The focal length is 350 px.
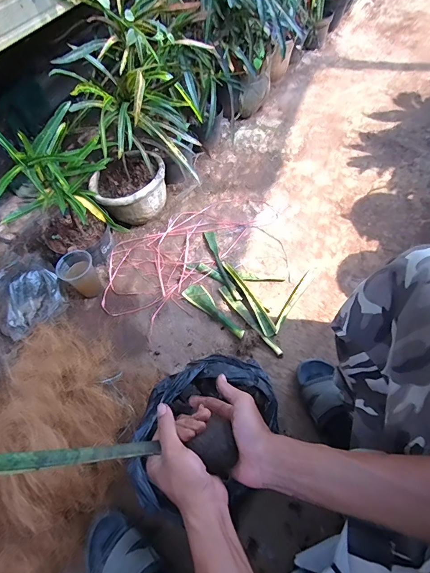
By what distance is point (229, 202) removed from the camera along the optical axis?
1.08 meters

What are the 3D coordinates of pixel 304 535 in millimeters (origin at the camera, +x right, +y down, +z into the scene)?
(159, 446, 654)

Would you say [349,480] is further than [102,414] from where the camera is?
No

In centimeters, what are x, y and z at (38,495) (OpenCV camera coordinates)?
(-26.9, 31.7, 54.3)

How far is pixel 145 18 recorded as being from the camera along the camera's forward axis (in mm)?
812

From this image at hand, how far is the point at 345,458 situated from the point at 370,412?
4.81 inches

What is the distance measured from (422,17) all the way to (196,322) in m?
1.86

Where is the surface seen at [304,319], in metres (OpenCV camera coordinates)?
(0.218, 0.080, 0.874)

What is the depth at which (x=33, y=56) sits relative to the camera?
1174 mm

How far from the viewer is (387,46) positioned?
1527mm

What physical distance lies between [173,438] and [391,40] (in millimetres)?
1899

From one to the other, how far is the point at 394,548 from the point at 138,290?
72.4 centimetres

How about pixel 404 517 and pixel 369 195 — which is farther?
pixel 369 195

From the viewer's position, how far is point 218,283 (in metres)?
0.93

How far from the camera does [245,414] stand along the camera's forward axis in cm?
42.0

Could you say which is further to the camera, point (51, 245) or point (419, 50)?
point (419, 50)

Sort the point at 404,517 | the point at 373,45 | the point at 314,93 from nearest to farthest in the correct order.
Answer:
the point at 404,517 < the point at 314,93 < the point at 373,45

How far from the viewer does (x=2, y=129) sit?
1.22 metres

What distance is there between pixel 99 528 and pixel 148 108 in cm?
89.0

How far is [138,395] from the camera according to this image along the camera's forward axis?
78.1 cm

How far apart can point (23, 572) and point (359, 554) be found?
50.6 centimetres

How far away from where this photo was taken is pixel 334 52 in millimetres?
1507

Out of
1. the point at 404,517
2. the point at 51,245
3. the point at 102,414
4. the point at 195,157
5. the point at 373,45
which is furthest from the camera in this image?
the point at 373,45
